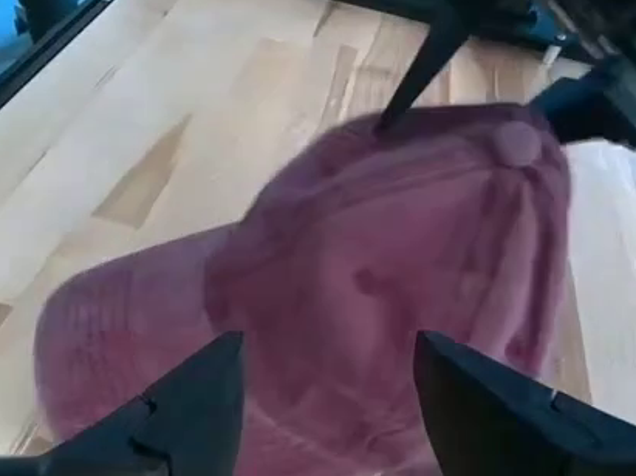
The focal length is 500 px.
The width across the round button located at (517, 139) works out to 17 millimetres.
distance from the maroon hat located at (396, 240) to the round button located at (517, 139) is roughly 54 millimetres
